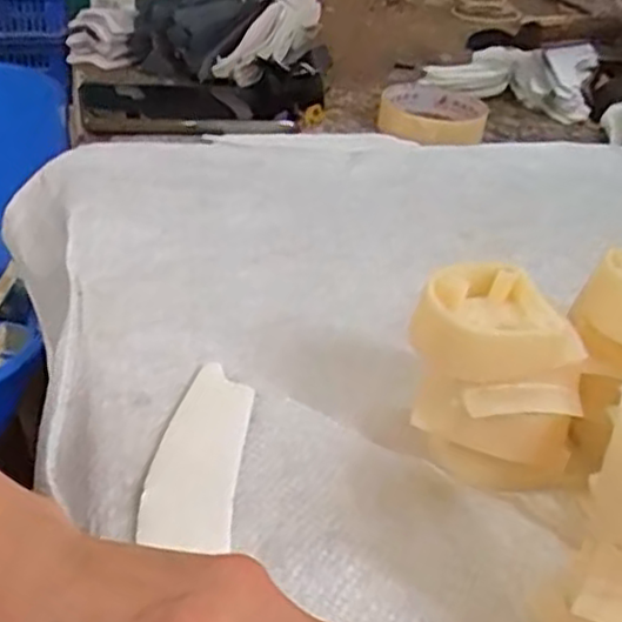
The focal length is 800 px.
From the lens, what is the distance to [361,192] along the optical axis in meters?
0.545

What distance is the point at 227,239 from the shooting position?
0.475 m

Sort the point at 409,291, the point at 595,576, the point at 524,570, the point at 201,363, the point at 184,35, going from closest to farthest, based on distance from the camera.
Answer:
the point at 595,576, the point at 524,570, the point at 201,363, the point at 409,291, the point at 184,35

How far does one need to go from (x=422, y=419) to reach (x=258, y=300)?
139 mm

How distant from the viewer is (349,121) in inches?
25.05

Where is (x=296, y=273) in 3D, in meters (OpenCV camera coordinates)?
(-0.008, -0.021, 0.457)

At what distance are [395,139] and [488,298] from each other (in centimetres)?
32.2

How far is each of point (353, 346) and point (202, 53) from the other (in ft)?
1.173

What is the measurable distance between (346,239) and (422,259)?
0.051m

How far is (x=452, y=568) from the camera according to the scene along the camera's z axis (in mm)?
291

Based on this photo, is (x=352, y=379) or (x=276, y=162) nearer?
(x=352, y=379)

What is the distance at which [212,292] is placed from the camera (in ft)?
1.401

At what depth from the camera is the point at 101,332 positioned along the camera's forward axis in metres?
0.385

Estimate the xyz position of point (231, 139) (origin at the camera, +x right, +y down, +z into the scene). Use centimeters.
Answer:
(-5.8, -12.4, 58.0)

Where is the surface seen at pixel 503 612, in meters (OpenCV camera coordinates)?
(0.068, 0.106, 0.278)

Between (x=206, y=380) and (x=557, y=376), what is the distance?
15.0 cm

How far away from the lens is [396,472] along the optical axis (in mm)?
328

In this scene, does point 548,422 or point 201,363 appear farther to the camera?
point 201,363

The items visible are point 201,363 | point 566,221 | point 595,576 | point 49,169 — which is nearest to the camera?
point 595,576

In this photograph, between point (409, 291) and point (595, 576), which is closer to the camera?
point (595, 576)

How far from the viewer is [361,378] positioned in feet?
1.234

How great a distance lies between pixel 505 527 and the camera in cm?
31.0

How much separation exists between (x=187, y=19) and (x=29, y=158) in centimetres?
26.8
